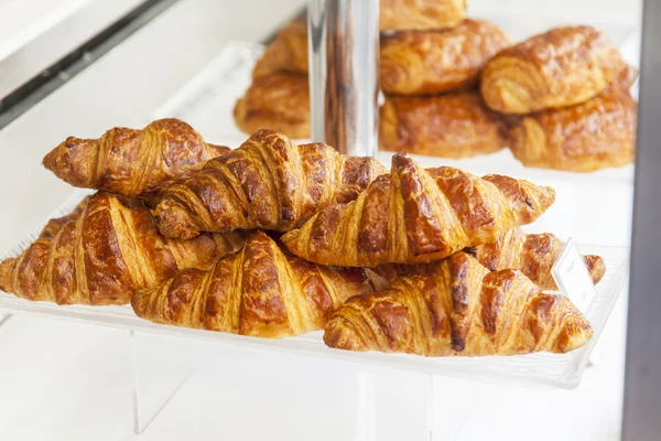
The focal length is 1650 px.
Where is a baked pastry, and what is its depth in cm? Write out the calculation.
Position in the image: (416, 217)
Endpoints: (284, 241), (553, 191)
Size in the image = sqrt((553 - 284)^2 + (241 - 191)^2) = 274 px
Real size ≈ 15.4 cm
Distance from the camera = focal length * real size / size in the image = 1650 * 15.4 / 274 = 92.7 cm
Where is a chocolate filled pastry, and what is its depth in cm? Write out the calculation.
Position in the image: (551, 71)
Endpoints: (481, 90), (618, 52)
Size in the image = sqrt((618 - 481)^2 + (90 - 52)^2) = 142 px
Real size ≈ 11.3 cm
Distance from the camera = focal length * real size / size in the image = 1650 * 11.3 / 142 = 131.3 cm
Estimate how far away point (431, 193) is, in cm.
91.7
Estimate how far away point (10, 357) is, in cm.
117.1
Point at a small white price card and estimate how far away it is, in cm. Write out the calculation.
Position in the image: (574, 277)
Endpoints: (564, 247), (585, 310)
Size in the image = sqrt((585 - 564)^2 + (310 - 247)^2) = 66 px
Real size ≈ 3.9 cm
Distance from the camera = focal length * real size / size in the image = 1650 * 3.9 / 66 = 97.5 cm
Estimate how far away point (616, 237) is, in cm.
131.6
